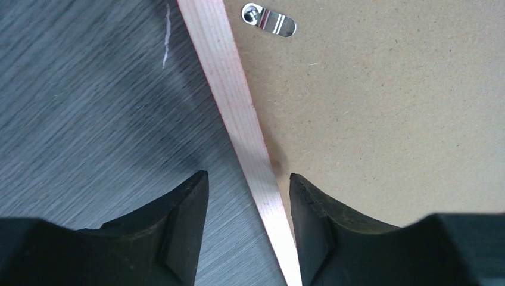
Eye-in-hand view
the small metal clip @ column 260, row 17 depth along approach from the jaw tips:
2.7 cm
